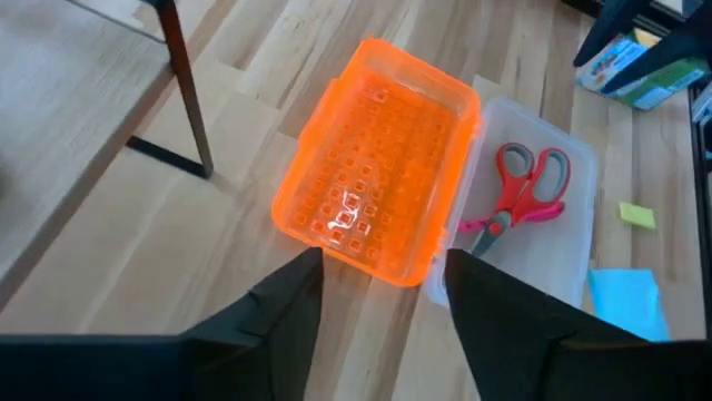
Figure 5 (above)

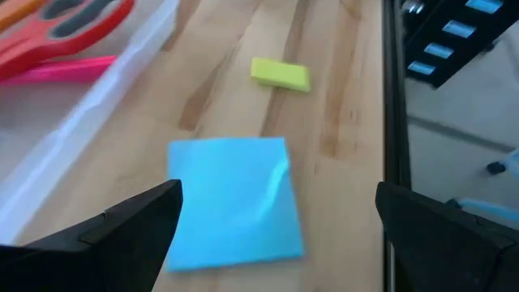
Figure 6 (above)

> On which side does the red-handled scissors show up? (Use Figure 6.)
left
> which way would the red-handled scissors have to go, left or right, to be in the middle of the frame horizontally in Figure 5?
left
